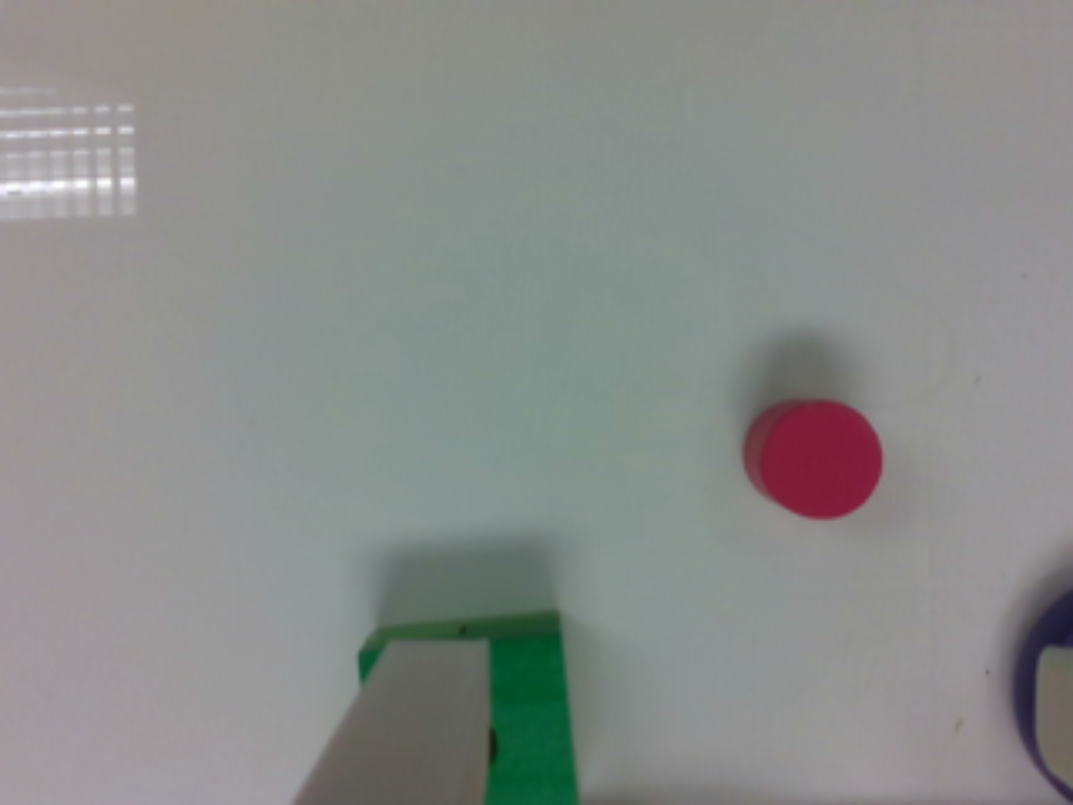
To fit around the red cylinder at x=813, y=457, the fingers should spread 38 millimeters.
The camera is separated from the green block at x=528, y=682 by 299 millimeters.
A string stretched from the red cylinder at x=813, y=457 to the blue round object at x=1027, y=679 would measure 104 millimeters.
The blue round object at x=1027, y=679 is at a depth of 323 millimeters.
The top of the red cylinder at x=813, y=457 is 24 millimeters above the table.
